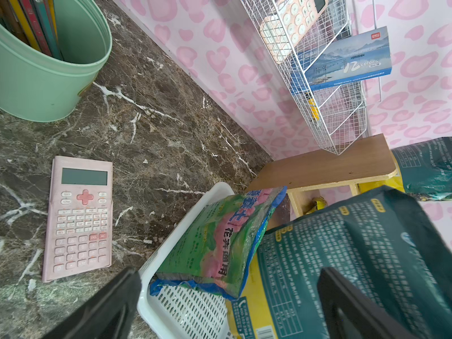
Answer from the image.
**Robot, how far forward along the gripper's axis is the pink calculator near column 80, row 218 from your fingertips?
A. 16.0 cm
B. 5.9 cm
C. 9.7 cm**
A

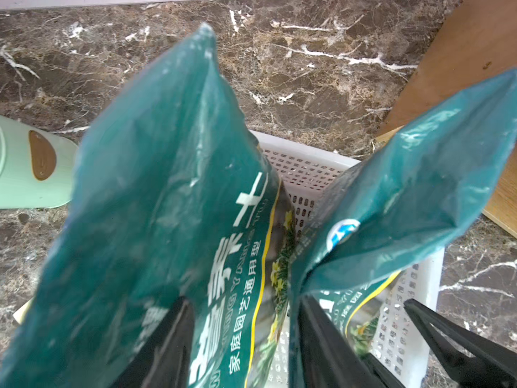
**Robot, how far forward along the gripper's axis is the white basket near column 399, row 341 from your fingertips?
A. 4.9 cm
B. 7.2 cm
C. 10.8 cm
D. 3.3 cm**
C

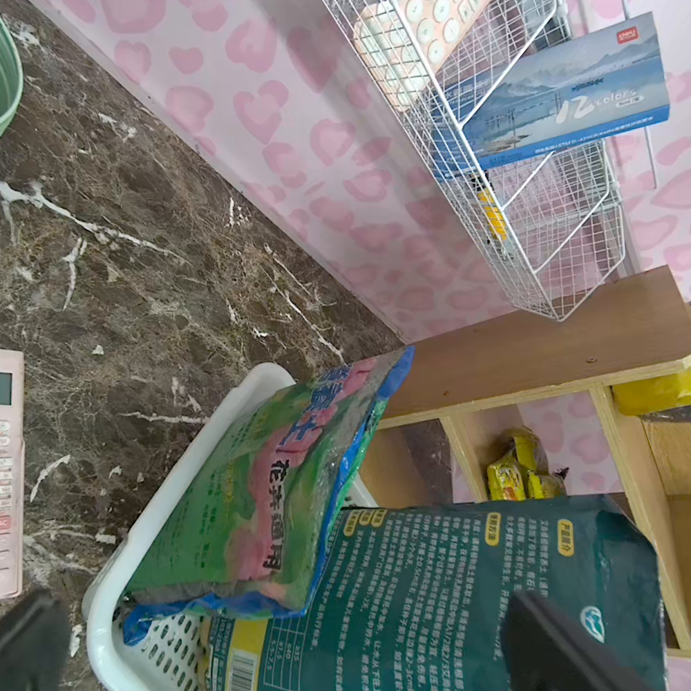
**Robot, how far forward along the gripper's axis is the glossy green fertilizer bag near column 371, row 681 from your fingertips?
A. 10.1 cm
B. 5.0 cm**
A

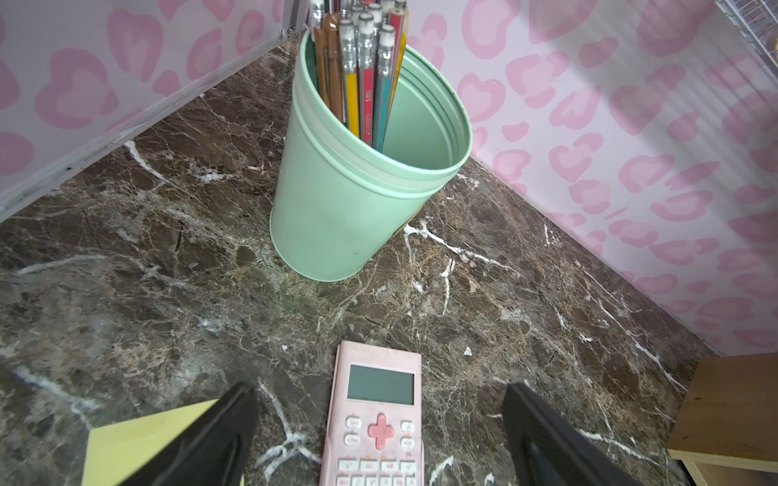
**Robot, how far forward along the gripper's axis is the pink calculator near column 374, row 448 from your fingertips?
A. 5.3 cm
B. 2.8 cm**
A

